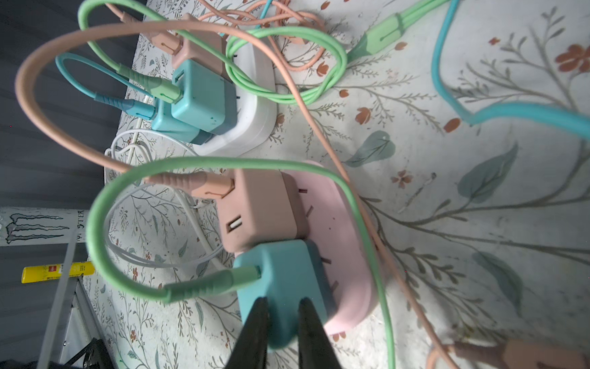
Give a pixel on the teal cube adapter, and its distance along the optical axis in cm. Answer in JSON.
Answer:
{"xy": [284, 277], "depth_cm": 9.7}

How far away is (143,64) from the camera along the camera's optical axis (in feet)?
1.426

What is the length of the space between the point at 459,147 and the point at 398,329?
101mm

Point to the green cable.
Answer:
[96,226]

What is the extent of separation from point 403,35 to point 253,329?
0.179 m

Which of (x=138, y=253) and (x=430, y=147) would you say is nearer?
(x=430, y=147)

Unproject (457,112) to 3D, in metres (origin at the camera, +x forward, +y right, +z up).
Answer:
(0.131, 0.091, 0.038)

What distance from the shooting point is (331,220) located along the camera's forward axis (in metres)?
0.131

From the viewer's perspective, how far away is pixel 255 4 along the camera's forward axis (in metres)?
0.227

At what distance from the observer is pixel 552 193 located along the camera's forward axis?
0.352ft

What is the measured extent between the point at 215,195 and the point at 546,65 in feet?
0.559

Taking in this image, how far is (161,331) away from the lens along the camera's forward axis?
0.276 m

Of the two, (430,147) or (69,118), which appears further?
(69,118)

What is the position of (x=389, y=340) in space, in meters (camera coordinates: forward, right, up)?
(0.133, 0.053, -0.083)

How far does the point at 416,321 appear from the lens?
13.0cm

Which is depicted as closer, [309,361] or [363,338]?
[309,361]

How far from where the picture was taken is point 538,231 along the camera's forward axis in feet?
0.355

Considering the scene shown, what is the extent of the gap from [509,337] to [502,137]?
3.48 inches

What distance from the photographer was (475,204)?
0.122 m
